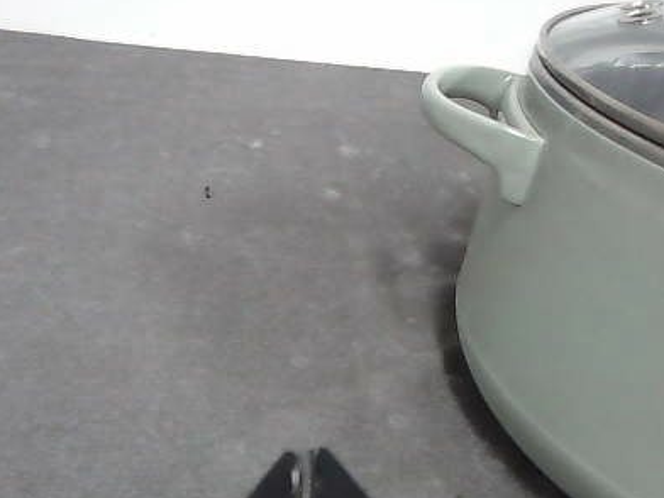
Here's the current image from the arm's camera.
1. how far away is the counter at (x=58, y=305) from the camera in this shot
Looks like 35.4 centimetres.
2. Is the spot at (x=170, y=36) more than 100 centimetres from where the picture was taken?
no
3. When you look at this photo, can you tell me which of the two, the spot at (x=177, y=217) or the spot at (x=378, y=346), is positioned farther away from the camera that took it?
the spot at (x=177, y=217)
4. what's the real distance the spot at (x=143, y=373) to the counter at (x=58, y=305)
They're about 6.4 centimetres apart.
5. farther from camera: the spot at (x=459, y=7) or the spot at (x=143, y=373)?
My answer is the spot at (x=459, y=7).
6. Which object, the spot at (x=614, y=215) or the spot at (x=36, y=336), has more distance to the camera?
The spot at (x=36, y=336) lies farther out.
